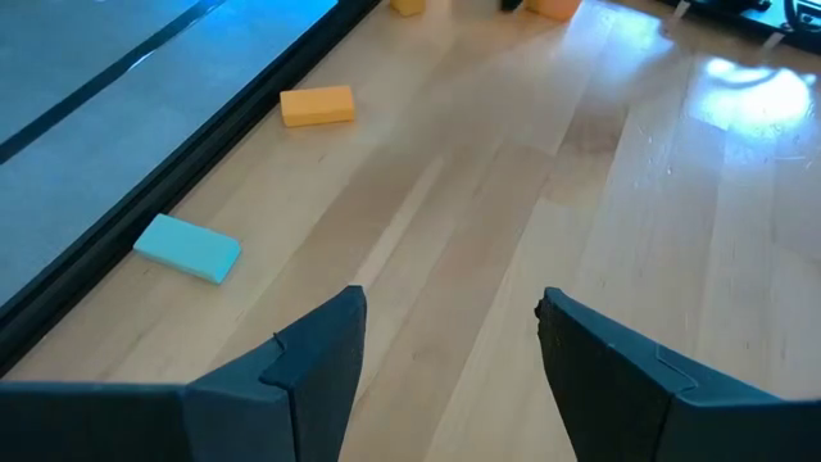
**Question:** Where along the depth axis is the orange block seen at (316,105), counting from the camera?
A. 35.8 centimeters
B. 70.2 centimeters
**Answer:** A.

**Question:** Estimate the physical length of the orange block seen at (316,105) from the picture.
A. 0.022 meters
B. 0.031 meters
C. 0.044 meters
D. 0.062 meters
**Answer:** D.

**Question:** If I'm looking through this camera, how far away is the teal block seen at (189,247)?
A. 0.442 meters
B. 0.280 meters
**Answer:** B.

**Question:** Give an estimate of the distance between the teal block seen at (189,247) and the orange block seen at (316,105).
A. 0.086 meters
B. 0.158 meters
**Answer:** B.

